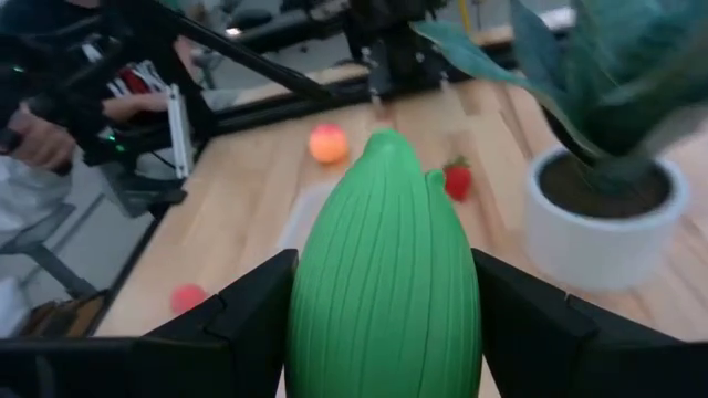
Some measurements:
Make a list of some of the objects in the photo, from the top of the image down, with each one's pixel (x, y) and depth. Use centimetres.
1. potted green plant: [628, 81], 16.8 cm
2. orange peach: [328, 143], 46.1 cm
3. red strawberry: [458, 175], 36.5 cm

